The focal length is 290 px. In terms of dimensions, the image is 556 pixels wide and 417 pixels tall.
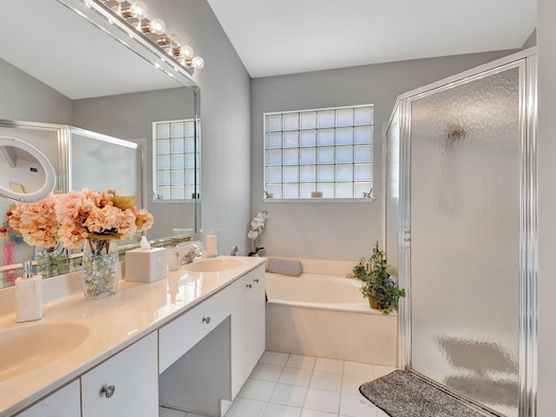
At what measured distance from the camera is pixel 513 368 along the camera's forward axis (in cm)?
151

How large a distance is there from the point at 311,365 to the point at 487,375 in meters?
1.09

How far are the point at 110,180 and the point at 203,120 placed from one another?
1.00 m

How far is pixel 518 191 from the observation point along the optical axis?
4.85ft

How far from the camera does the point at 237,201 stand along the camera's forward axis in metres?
2.94

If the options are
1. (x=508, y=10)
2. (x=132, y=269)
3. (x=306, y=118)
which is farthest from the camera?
(x=306, y=118)

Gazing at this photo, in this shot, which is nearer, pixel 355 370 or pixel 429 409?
pixel 429 409

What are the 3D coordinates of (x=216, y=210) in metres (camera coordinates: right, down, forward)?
(-0.52, 0.01, 2.46)

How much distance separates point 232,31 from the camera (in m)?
2.58

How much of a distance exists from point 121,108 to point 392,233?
2227mm

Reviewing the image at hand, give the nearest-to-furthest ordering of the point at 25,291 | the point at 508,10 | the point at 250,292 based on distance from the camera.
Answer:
1. the point at 25,291
2. the point at 250,292
3. the point at 508,10

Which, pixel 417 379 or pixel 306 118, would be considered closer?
pixel 417 379

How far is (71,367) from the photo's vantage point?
2.15 ft

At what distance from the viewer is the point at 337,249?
306cm

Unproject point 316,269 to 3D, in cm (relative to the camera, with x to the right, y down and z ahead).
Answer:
(41, 66, 311)

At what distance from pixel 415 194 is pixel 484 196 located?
433 millimetres

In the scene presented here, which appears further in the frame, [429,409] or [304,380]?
[304,380]

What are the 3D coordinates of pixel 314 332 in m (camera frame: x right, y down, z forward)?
(0.28, 0.97, 2.25)

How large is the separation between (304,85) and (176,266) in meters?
2.39

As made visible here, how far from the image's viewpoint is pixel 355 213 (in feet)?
9.88

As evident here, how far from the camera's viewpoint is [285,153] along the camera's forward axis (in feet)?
10.9

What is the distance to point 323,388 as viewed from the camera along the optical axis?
1.85 meters

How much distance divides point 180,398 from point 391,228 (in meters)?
2.06
